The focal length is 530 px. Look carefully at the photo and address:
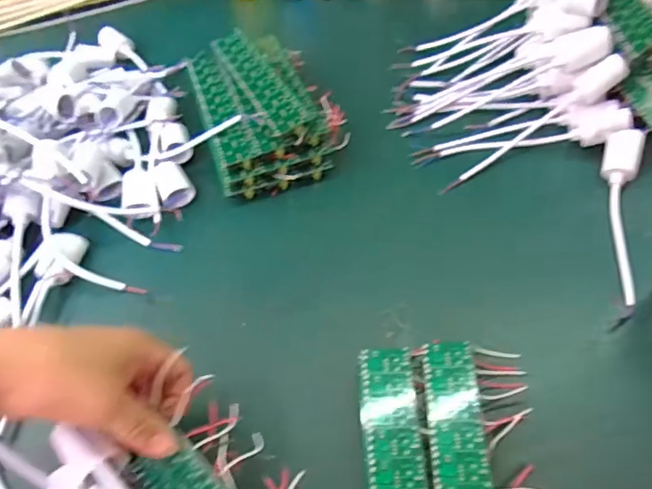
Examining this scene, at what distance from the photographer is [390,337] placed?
42.4 centimetres

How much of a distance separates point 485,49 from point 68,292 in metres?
0.545

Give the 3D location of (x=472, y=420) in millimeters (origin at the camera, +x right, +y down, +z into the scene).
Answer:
(100, 121, 357)

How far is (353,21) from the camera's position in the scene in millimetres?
874

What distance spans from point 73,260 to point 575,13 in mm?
565

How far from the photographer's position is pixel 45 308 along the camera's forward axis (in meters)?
0.468

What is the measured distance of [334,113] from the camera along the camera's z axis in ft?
1.824

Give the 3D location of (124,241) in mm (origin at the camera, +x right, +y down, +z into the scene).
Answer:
(-193, -3, 517)

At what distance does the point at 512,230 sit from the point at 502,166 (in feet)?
0.249

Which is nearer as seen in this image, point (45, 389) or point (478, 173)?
point (45, 389)

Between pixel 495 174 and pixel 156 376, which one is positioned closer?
pixel 156 376

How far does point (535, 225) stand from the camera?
491 millimetres

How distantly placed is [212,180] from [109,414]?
0.298 m

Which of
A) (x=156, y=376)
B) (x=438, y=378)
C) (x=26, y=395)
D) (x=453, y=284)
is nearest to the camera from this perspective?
(x=26, y=395)

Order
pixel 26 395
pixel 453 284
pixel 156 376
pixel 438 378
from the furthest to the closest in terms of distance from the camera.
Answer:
pixel 453 284, pixel 438 378, pixel 156 376, pixel 26 395

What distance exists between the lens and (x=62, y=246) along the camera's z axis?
48.6 cm

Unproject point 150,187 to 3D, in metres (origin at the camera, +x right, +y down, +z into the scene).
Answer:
(-0.176, -0.058, 0.540)

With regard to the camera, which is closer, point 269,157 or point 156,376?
point 156,376

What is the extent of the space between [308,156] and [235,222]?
99 mm

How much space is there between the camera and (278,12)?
2.861 ft

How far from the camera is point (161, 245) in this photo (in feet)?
1.689

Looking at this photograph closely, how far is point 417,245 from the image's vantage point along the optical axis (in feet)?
1.646

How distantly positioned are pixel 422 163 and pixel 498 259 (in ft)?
0.425
